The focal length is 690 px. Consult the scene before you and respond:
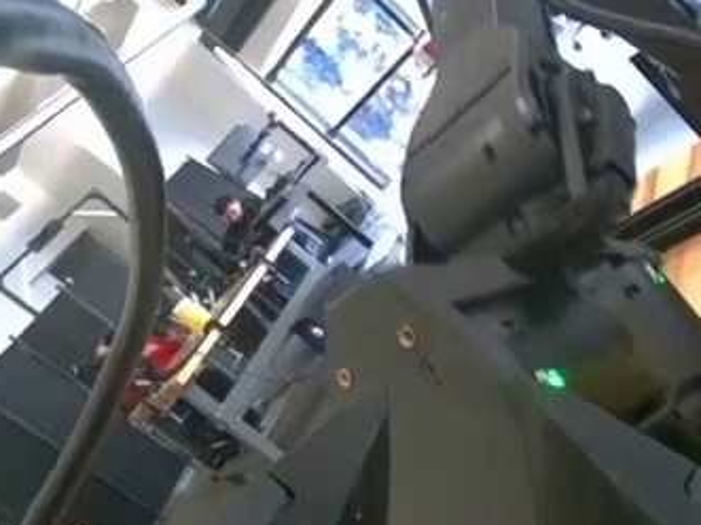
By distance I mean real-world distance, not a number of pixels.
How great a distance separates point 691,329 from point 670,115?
117.54 inches

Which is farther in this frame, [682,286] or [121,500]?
[121,500]

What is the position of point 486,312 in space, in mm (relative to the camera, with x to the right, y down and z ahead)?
(33, 12, 162)

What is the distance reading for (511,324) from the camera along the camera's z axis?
15.8 cm

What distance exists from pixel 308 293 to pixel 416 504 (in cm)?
390.1

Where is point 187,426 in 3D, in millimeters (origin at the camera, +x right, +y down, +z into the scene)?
(-855, 871, 3677)

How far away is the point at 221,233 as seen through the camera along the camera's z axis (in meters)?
4.320

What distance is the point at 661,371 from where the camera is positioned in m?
0.182

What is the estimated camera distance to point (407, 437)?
147 millimetres

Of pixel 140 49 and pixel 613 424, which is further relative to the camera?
pixel 140 49

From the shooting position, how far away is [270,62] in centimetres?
532.2

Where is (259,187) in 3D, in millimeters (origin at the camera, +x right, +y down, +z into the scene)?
(-604, -505, 4716)

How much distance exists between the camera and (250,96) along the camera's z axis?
5.304 m

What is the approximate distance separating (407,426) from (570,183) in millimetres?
86

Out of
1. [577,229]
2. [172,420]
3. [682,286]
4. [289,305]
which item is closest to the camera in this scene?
[577,229]

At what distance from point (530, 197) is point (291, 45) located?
208.63 inches

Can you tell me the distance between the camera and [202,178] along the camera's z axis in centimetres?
447.2

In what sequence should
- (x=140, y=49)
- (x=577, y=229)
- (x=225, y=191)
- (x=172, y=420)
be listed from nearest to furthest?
(x=577, y=229) < (x=172, y=420) < (x=225, y=191) < (x=140, y=49)

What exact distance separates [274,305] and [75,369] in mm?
1244

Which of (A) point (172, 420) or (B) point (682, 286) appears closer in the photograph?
(B) point (682, 286)

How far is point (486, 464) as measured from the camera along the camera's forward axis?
134mm

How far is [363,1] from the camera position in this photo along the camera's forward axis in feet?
16.292

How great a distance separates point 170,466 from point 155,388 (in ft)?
2.167
